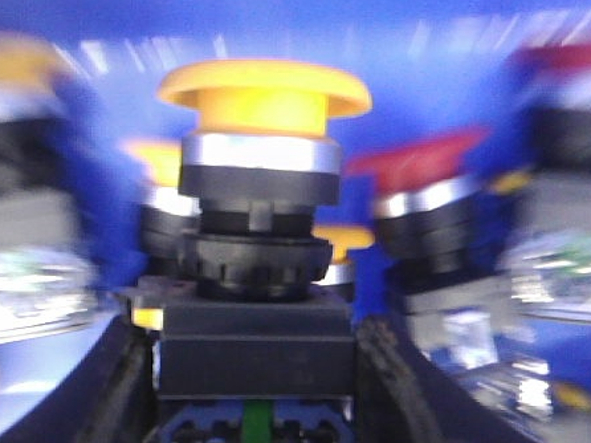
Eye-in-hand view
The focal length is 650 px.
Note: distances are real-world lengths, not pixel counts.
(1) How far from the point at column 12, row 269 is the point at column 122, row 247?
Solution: Looks like 37 millimetres.
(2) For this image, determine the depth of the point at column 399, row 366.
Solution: The depth is 103 millimetres.
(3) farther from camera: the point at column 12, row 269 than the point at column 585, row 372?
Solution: No
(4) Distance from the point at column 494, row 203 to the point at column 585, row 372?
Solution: Roughly 61 millimetres in a straight line.
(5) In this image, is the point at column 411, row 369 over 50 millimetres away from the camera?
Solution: Yes
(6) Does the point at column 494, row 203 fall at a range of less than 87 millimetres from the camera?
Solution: No
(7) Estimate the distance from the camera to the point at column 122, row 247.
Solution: I'd say 210 millimetres.
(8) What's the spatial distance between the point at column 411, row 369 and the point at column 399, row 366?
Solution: Straight line: 2 millimetres.
